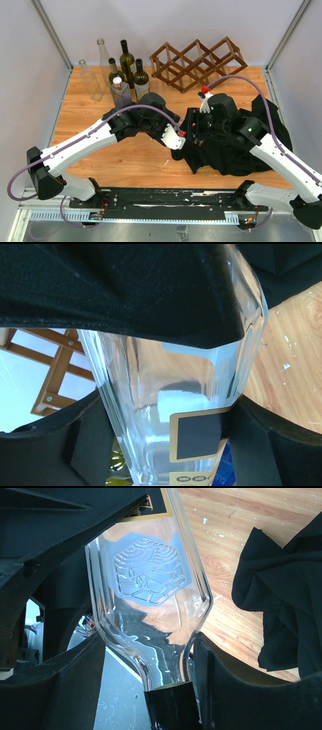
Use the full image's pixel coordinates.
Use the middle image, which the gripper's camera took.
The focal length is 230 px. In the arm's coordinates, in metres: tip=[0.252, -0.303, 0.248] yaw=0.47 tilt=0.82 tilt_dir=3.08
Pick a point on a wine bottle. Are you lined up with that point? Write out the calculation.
Wine bottle: at (168, 372)
Where the gripper would land, going straight down: (298, 312)
Error right in the image ≈ 0.035 m (measured parallel to the ground, though from here the point appears left of the landing spot)
Error up in the image ≈ 0.043 m (measured parallel to the ground, though from here the point appears below the landing spot)
Image right, in the arm's axes = (cos(yaw), sin(yaw)) = (cos(0.47), sin(0.47)) = (0.892, 0.453)
Image up, in the arm's axes = (-sin(yaw), cos(yaw)) = (-0.453, 0.892)
Move = error right × image right + error up × image up = 0.035 × (0.892, 0.453) + 0.043 × (-0.453, 0.892) = (0.012, 0.054) m
Target = tip + move = (0.252, -0.303) + (0.012, 0.054) = (0.264, -0.249) m
Distance to move = √(0.012² + 0.054²) = 0.055 m
Lined up (within 0.02 m)? 0.055 ≥ 0.02, so no
